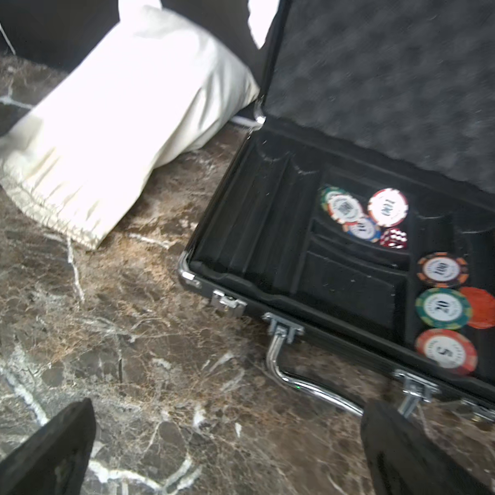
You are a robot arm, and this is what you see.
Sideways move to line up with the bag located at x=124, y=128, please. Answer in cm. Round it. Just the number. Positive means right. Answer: -10
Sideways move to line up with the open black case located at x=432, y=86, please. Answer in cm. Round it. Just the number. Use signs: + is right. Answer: 20
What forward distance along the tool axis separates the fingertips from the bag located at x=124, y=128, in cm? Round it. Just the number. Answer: 24
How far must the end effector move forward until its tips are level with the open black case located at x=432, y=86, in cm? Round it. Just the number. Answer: 24
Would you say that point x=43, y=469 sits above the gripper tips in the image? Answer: no
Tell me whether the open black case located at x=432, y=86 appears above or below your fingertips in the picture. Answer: above
